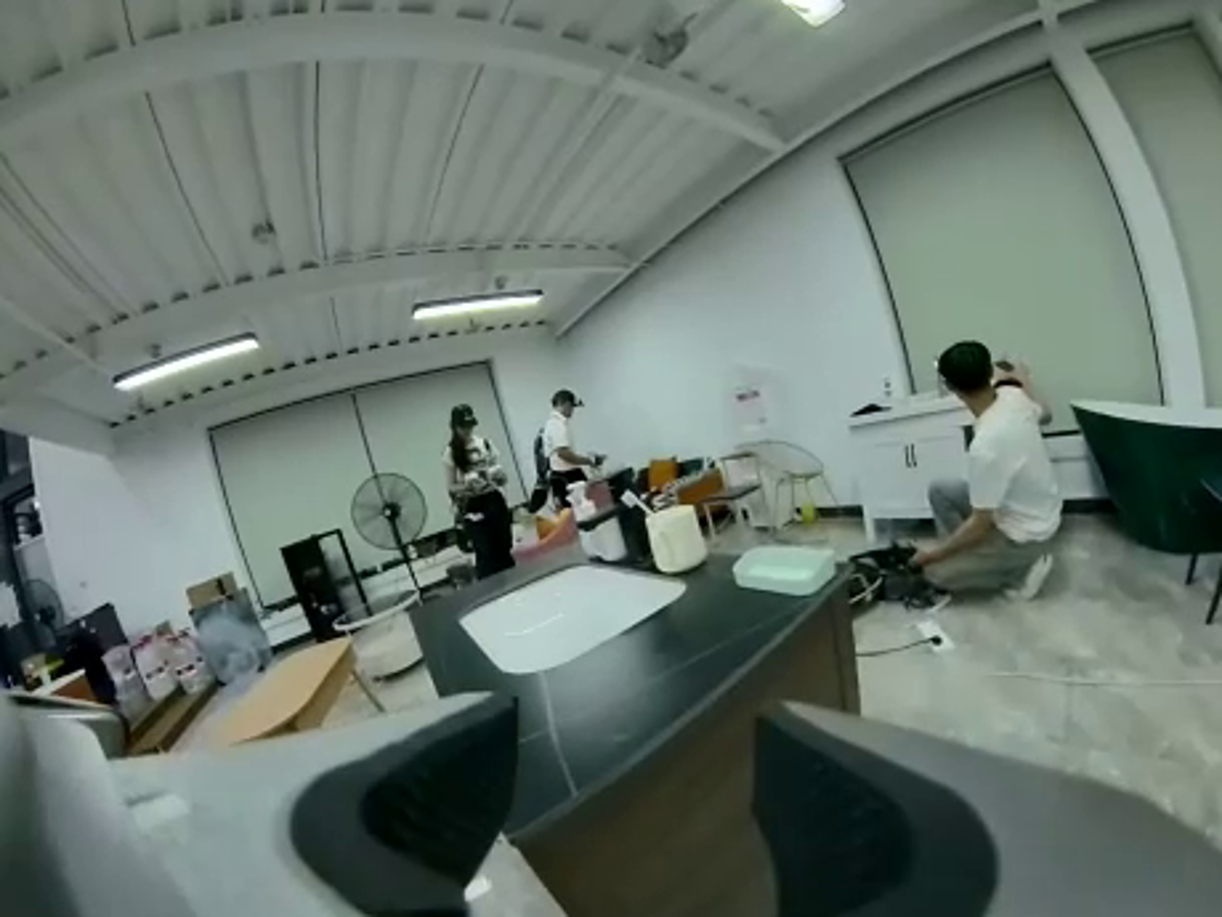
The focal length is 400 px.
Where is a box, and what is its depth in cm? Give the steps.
Location: (787, 572)
Opposite edges: (734, 571), (835, 571)
Span in pixels = 835 - 734 = 101 px
Actual span ≈ 12.9 cm
Distance = focal length × actual span / span in pixels = 400 × 12.9 / 101 = 51.1 cm
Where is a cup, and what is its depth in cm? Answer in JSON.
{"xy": [678, 538], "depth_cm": 61.3}
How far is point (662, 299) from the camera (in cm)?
369.6
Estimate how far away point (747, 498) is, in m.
3.43
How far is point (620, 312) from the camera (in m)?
4.20
